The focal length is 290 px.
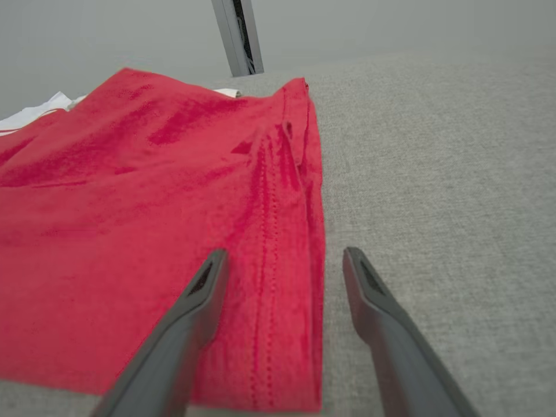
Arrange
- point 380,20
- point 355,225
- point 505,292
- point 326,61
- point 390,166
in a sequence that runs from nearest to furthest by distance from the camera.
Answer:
point 505,292 → point 355,225 → point 390,166 → point 380,20 → point 326,61

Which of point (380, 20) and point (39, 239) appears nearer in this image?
point (39, 239)

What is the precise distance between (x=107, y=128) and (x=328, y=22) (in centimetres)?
48.4

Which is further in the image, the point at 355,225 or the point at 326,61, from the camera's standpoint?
the point at 326,61

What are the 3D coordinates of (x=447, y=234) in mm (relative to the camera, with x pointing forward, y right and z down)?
(116, 69, 11)

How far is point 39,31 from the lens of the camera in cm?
53.5

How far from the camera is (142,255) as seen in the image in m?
0.123

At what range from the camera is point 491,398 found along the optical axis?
0.076 metres

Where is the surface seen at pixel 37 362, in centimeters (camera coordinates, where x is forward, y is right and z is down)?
(9.8, -8.8, 5.6)

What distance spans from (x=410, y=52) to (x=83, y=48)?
22.90 inches

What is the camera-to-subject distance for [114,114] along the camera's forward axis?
0.655ft

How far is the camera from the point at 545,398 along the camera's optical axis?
0.074m

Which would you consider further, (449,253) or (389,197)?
(389,197)

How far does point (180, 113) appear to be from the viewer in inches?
8.05

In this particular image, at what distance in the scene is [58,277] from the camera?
0.392 ft

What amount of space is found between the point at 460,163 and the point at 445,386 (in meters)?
0.124

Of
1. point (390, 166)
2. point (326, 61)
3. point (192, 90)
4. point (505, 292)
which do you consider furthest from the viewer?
point (326, 61)

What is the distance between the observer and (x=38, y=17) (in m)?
0.520

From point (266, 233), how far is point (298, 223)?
0.015 m

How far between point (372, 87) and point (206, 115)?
12.9 cm

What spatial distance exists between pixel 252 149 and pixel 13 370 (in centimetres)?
14.0

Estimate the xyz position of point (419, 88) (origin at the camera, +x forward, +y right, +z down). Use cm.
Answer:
(21.6, 10.4, -8.9)

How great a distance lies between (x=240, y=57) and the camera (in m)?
0.574
